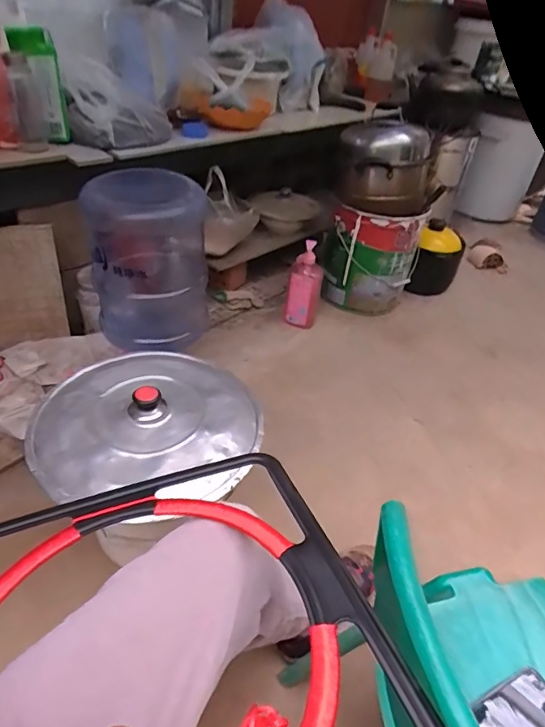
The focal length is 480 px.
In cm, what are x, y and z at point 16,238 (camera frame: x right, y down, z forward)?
(-60.0, -29.2, 111.5)

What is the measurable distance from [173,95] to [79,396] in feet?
2.868

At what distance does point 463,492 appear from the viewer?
101.8 cm

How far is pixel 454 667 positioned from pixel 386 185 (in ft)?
3.712

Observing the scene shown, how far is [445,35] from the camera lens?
210.3cm

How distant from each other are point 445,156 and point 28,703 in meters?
1.950

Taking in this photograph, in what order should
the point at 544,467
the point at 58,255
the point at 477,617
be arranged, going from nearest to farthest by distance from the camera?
the point at 477,617, the point at 544,467, the point at 58,255

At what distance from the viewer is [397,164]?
51.95 inches

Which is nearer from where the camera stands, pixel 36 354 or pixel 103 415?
pixel 103 415

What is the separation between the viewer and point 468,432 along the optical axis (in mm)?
1159

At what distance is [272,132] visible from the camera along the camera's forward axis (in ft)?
4.288

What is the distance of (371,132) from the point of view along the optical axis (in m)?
1.348

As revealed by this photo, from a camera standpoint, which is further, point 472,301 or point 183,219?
point 472,301

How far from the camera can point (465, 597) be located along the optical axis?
59.5 cm

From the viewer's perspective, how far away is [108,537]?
72.5 centimetres

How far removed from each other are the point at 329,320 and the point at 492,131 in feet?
4.187

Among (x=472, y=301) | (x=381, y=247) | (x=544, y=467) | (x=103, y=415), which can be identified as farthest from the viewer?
(x=472, y=301)

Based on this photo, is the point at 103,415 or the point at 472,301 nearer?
the point at 103,415

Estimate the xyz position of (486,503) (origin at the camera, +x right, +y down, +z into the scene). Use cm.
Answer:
(45.1, 29.6, 100.4)

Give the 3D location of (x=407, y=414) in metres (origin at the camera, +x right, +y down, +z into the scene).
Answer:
(0.338, 0.127, 1.192)

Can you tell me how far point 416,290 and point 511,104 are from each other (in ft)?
3.873

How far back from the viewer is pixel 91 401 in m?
0.752

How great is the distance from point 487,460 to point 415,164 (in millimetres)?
808
